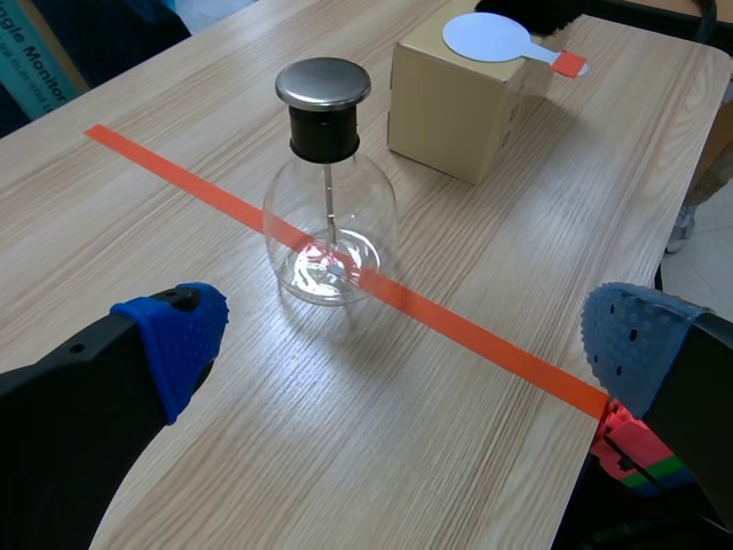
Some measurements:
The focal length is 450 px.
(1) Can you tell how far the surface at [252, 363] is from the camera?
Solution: 0.306 metres
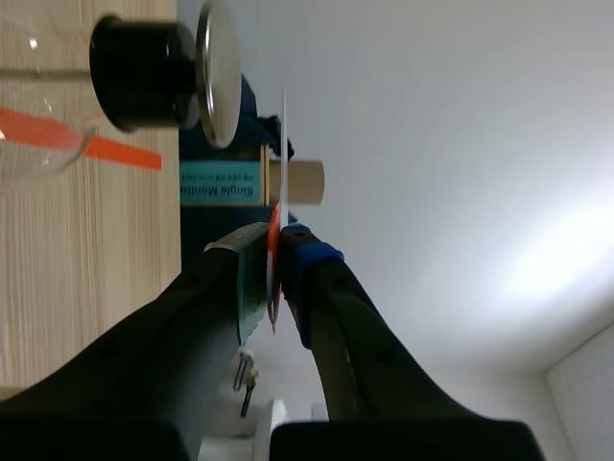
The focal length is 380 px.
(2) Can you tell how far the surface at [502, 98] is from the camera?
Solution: 0.986 metres
